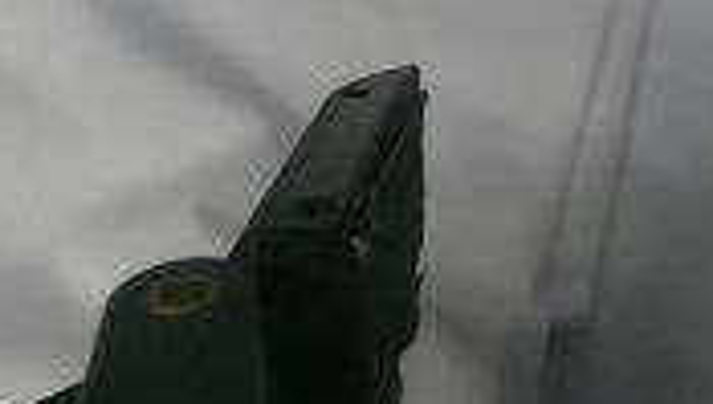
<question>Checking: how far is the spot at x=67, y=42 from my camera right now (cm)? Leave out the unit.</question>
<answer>16</answer>
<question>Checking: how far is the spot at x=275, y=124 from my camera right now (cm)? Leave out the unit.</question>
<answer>15</answer>
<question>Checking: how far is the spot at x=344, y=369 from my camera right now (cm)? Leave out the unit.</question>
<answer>8</answer>
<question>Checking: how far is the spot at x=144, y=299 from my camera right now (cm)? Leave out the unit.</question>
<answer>7</answer>
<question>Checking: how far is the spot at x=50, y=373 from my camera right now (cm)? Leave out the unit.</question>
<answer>14</answer>
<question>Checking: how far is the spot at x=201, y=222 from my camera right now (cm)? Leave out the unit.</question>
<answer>15</answer>
